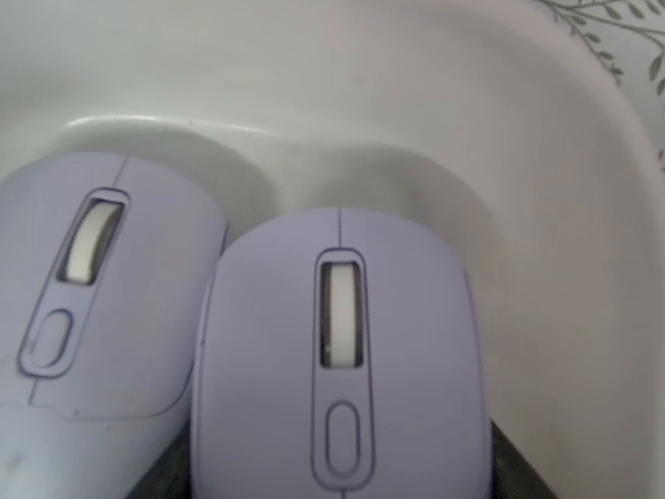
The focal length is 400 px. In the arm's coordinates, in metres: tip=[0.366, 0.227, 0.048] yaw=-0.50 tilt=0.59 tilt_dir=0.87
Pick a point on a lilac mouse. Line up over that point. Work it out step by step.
Lilac mouse: at (332, 357)
Spot straight below the gripper: (344, 440)
Gap right in the picture ~ -0.006 m
Gap up in the picture ~ 0.023 m
Picture right, in the arm's axes = (cos(yaw), sin(yaw)) = (cos(-0.50), sin(-0.50)) = (0.878, -0.479)
Picture up, in the arm's axes = (-sin(yaw), cos(yaw)) = (0.479, 0.878)
Move = gap right * picture right + gap up * picture up = -0.006 * (0.878, -0.479) + 0.023 * (0.479, 0.878) = (0.006, 0.023) m
New position = tip + move = (0.366, 0.227) + (0.006, 0.023) = (0.372, 0.250) m
Length of the move = sqrt(0.006**2 + 0.023**2) = 0.024 m
Lined up already (within 0.02 m)? 0.024 >= 0.02, so no
